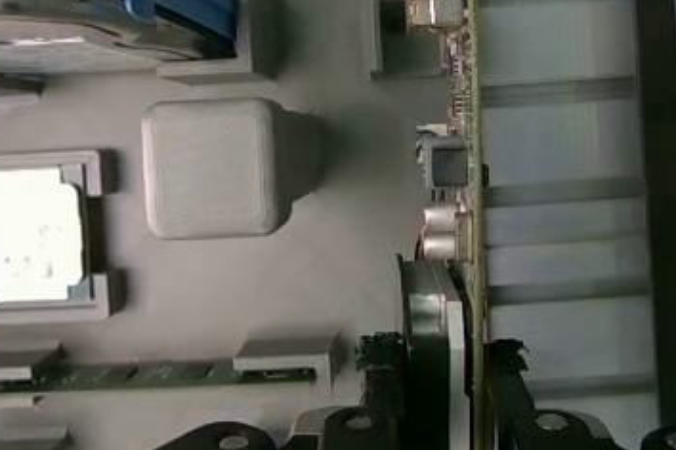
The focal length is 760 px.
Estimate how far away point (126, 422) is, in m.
0.30
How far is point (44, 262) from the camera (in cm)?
28.2
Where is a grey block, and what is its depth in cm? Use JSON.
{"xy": [230, 163], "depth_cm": 15.5}
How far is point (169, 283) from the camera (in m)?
0.30
